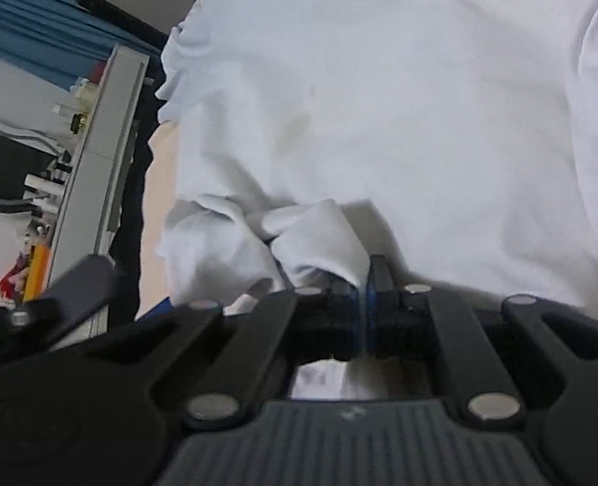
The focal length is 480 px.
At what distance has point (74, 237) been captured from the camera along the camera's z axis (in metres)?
1.39

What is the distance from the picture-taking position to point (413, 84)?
17.9cm

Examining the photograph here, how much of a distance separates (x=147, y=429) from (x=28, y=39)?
224.7cm

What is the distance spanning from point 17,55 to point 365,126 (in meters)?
2.20

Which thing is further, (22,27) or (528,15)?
(22,27)

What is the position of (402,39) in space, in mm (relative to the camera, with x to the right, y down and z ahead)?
(44, -86, 188)

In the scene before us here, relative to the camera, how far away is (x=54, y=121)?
73.82 inches

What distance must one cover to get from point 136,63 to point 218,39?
155.8 cm

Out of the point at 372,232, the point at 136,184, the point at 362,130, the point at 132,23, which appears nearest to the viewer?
the point at 372,232

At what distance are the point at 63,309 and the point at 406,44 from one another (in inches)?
6.79

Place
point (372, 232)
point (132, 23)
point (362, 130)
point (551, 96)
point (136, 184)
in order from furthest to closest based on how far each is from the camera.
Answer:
point (132, 23), point (136, 184), point (362, 130), point (372, 232), point (551, 96)

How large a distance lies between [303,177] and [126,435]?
186 mm

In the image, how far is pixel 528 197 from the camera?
0.426 feet

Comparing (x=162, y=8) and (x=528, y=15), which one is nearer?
(x=528, y=15)

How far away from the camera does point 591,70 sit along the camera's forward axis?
112 mm

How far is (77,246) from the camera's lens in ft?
4.54

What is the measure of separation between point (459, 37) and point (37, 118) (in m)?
2.11

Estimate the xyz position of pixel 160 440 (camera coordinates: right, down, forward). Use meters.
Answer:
(-0.019, 0.027, 0.059)

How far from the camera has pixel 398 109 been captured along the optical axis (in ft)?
0.60

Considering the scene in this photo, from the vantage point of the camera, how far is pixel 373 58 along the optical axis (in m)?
0.21

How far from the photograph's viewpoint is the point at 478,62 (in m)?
0.15

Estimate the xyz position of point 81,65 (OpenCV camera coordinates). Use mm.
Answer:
(-1004, -743, 1889)

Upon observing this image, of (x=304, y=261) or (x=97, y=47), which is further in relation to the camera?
(x=97, y=47)
